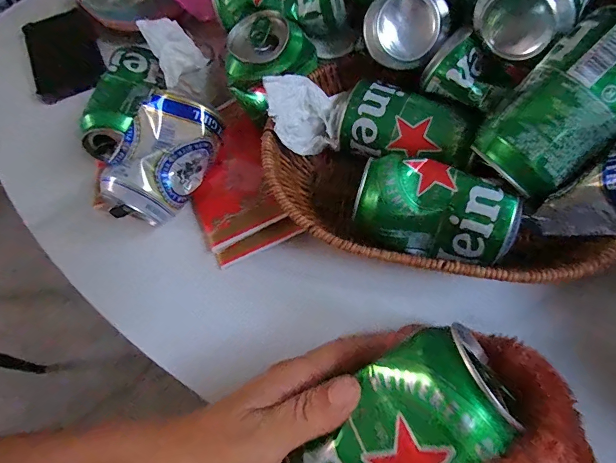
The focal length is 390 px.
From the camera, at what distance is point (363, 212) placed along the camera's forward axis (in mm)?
275

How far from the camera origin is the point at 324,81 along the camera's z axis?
1.122ft

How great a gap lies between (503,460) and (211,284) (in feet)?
0.784

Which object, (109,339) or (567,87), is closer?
(567,87)

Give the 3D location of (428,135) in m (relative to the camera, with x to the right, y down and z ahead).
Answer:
(0.092, -0.073, 0.292)

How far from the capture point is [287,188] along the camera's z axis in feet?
0.987

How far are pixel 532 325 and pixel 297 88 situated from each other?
0.835 ft

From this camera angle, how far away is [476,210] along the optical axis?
0.253 metres

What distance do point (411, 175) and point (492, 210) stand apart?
0.058m

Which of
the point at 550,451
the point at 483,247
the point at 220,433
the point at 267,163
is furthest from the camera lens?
the point at 267,163

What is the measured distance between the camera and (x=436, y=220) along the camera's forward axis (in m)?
0.270

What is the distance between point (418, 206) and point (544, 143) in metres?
0.084

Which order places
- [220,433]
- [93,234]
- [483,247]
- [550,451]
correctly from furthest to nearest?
[93,234] → [483,247] → [220,433] → [550,451]

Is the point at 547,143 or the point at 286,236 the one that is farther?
the point at 286,236

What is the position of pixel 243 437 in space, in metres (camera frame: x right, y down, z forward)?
(-0.030, 0.095, 0.188)

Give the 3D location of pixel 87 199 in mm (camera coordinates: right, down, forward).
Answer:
(-197, -29, 362)

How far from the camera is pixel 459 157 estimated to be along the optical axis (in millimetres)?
288

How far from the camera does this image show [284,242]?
0.326 metres

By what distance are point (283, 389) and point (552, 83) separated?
0.229 metres

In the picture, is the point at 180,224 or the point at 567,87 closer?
the point at 567,87

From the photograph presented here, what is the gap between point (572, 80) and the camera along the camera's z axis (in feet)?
0.707

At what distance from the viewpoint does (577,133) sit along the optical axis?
22.0cm

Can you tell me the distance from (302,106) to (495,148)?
0.504 ft
